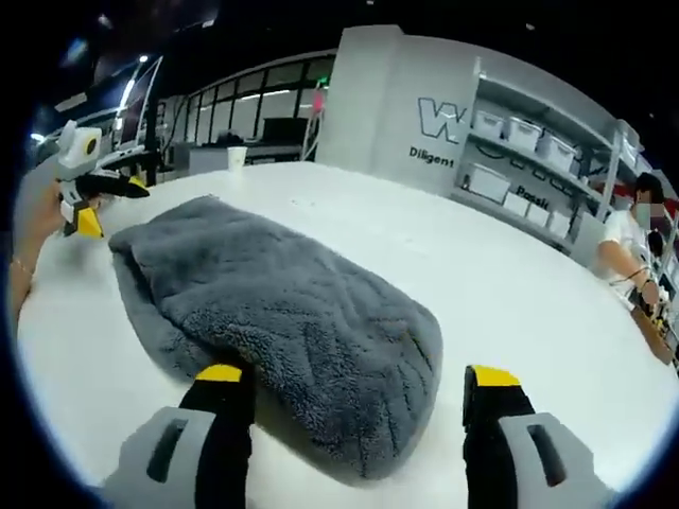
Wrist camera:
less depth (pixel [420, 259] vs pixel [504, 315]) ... Pixel [504, 315]
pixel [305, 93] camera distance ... 2.84 m
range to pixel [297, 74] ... 2.70 m
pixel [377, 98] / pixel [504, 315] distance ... 2.62 m
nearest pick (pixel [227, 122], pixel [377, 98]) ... Pixel [377, 98]
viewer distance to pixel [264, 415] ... 0.10 m
